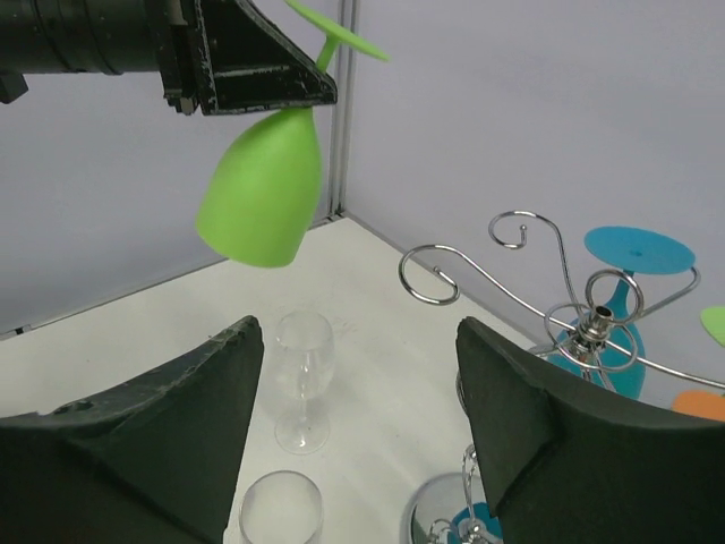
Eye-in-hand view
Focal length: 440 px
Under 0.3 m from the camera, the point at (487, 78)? No.
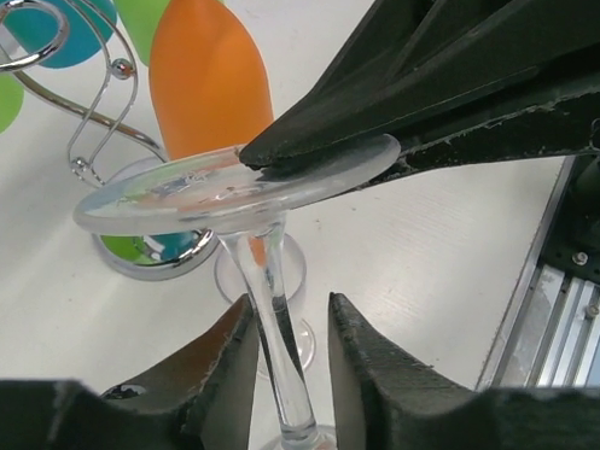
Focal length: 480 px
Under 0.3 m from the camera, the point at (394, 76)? Yes.
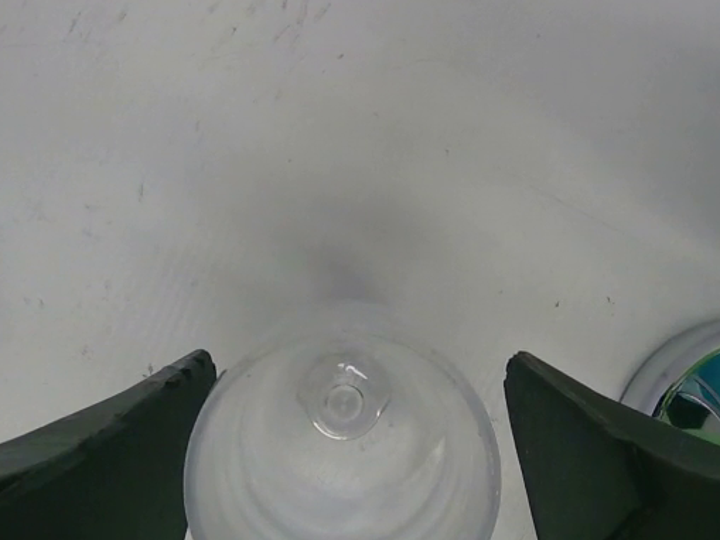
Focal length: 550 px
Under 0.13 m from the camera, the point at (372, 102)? No.
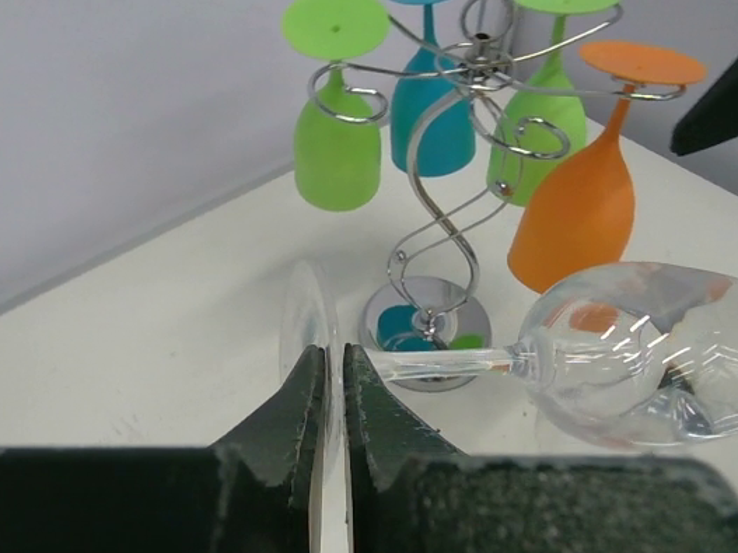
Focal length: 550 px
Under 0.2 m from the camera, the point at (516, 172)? No.
